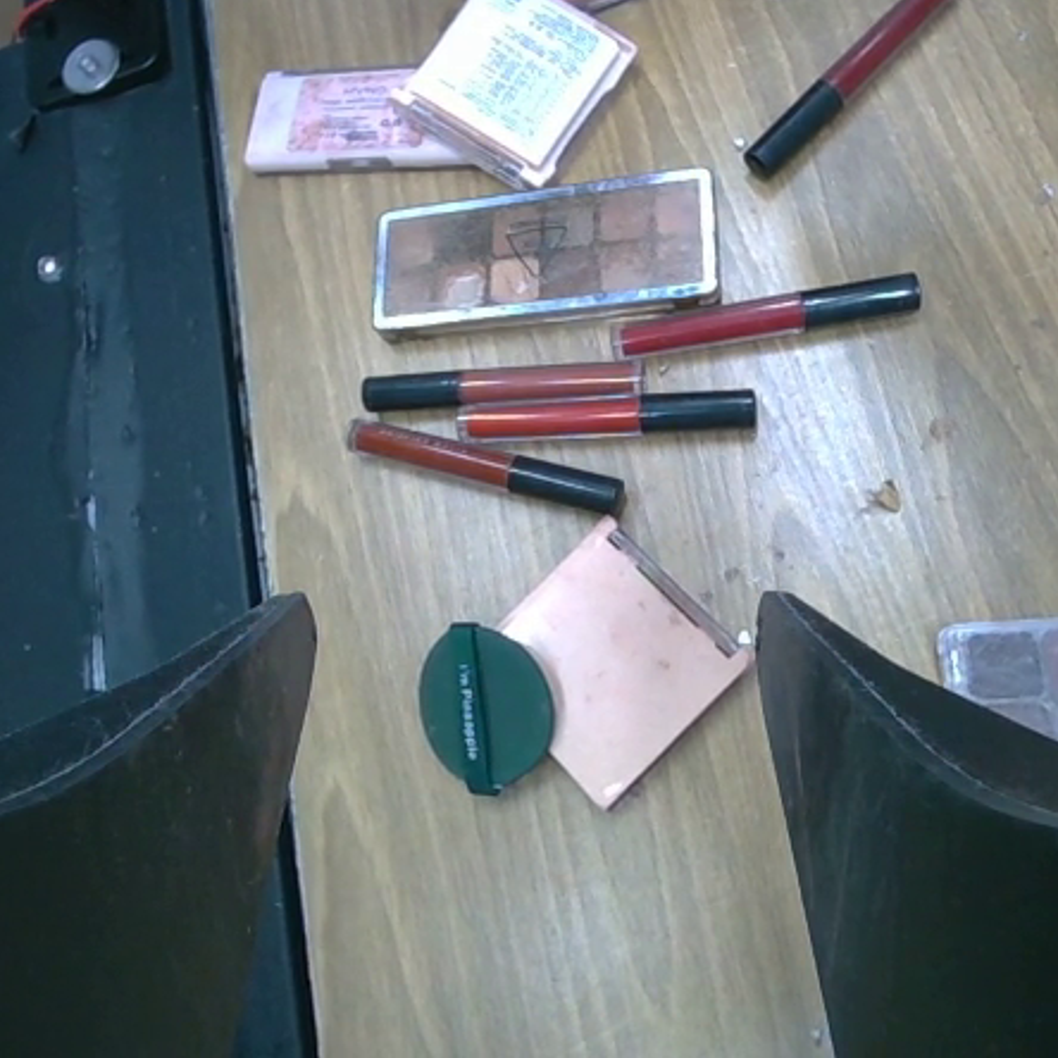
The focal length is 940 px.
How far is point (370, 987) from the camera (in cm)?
29.8
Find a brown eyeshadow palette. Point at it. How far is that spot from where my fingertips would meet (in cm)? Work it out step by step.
Where the fingertips would meet: at (530, 617), depth ~ 14.9 cm
Brown eyeshadow palette: at (613, 249), depth ~ 33.7 cm
Ahead = object depth - fingertip depth = 33.7 - 14.9 = 18.8 cm
Right of the fingertips ~ 2.2 cm
Down from the fingertips ~ -10.8 cm
Straight-line distance = sqrt(ahead**2 + right**2 + down**2) = sqrt(18.8**2 + 2.2**2 + (-10.8)**2) = 21.8 cm
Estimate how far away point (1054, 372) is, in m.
0.300
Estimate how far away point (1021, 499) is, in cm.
29.2
